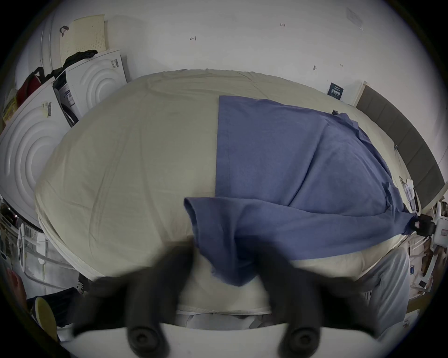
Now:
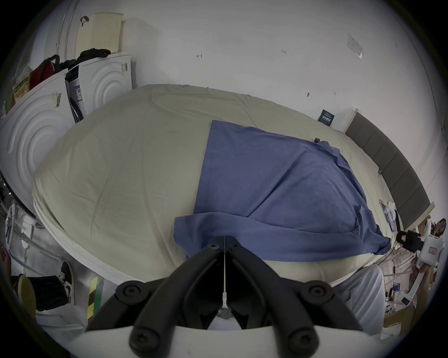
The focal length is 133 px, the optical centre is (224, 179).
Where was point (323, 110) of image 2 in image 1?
[332, 84]
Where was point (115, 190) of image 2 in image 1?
[112, 191]
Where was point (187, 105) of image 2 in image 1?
[188, 86]
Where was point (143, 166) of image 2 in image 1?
[143, 156]
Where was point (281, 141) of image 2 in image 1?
[301, 114]
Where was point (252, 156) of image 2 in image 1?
[274, 130]
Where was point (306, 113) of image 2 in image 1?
[314, 87]
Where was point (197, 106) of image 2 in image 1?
[199, 85]
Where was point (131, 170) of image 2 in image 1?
[128, 163]
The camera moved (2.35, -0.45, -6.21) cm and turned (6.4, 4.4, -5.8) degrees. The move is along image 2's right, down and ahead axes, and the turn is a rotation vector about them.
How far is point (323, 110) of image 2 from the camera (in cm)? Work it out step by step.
Same point in image 1: (332, 84)
Lens distortion: too large to triangulate
Depth by eye ≈ 95.8 cm
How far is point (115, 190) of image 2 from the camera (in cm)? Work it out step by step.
Same point in image 1: (112, 191)
Lens distortion: too large to triangulate
Depth by eye ≈ 21.5 cm
